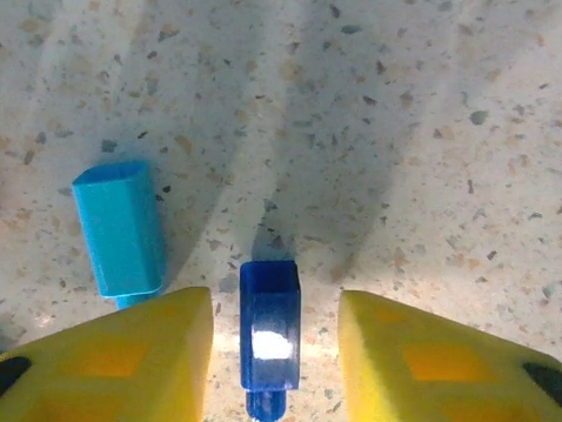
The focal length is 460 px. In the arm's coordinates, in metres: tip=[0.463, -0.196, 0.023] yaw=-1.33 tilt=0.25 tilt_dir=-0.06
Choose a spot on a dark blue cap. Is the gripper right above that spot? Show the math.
Dark blue cap: pixel (269, 329)
Spot straight below the gripper: (274, 314)
Offset right in the image ≈ -0.001 m
Offset up in the image ≈ 0.000 m
Image right, in the arm's axes = (cos(yaw), sin(yaw)) = (cos(-1.33), sin(-1.33)) = (0.238, -0.971)
Image up, in the arm's axes = (-sin(yaw), cos(yaw)) = (0.971, 0.238)
Move = offset right · image right + offset up · image up = -0.001 · (0.238, -0.971) + 0.000 · (0.971, 0.238) = (0.000, 0.001) m
Target = tip + move = (0.463, -0.196) + (0.000, 0.001) = (0.463, -0.195) m
Distance to move = √(0.000² + 0.001²) = 0.001 m
Lined up (within 0.02 m)? 0.001 < 0.02, so yes
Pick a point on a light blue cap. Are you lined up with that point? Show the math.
Light blue cap: pixel (119, 229)
Spot straight below the gripper: (274, 314)
Offset right in the image ≈ -0.029 m
Offset up in the image ≈ 0.020 m
Image right, in the arm's axes = (cos(yaw), sin(yaw)) = (cos(-1.33), sin(-1.33)) = (0.238, -0.971)
Image up, in the arm's axes = (-sin(yaw), cos(yaw)) = (0.971, 0.238)
Move = offset right · image right + offset up · image up = -0.029 · (0.238, -0.971) + 0.020 · (0.971, 0.238) = (0.013, 0.033) m
Target = tip + move = (0.463, -0.196) + (0.013, 0.033) = (0.476, -0.163) m
Distance to move = √(0.013² + 0.033²) = 0.035 m
Lined up (within 0.02 m)? 0.035 ≥ 0.02, so no
